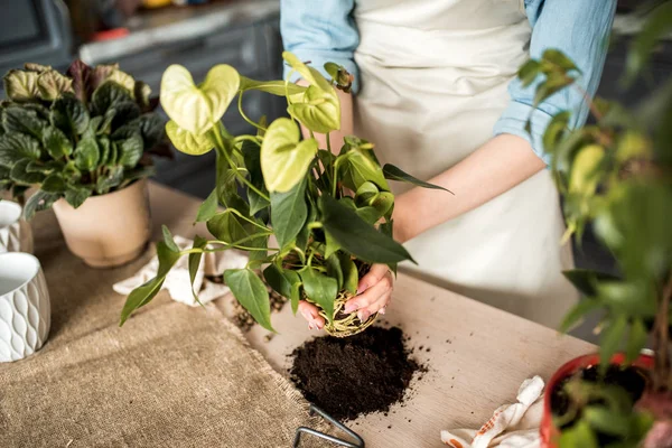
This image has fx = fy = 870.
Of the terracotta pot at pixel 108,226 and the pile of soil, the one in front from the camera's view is the pile of soil.
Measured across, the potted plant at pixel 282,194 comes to 36.3 cm.
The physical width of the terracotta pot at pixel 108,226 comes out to 13.1 cm.
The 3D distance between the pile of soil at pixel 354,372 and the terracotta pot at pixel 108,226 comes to 45.1 cm.
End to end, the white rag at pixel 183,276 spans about 19.8 cm.
